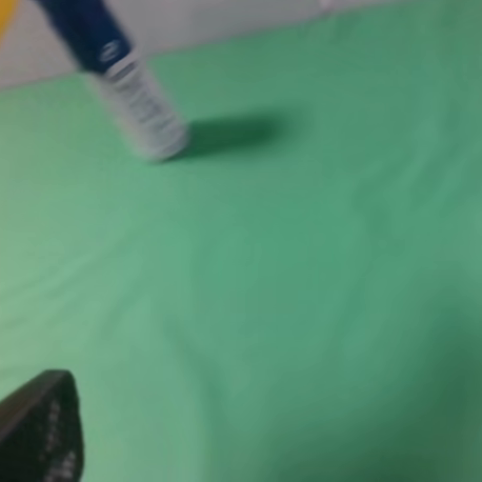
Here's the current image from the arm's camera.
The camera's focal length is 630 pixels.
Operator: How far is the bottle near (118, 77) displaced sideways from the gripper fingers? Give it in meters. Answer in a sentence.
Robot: The lateral shift required before the jaws line up with the bottle near (118, 77) is 0.142 m to the left.
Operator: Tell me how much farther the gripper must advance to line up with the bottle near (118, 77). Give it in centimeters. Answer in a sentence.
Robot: Projected onto the approach axis, the distance from the fingertips to the bottle near (118, 77) comes to 40.9 cm.
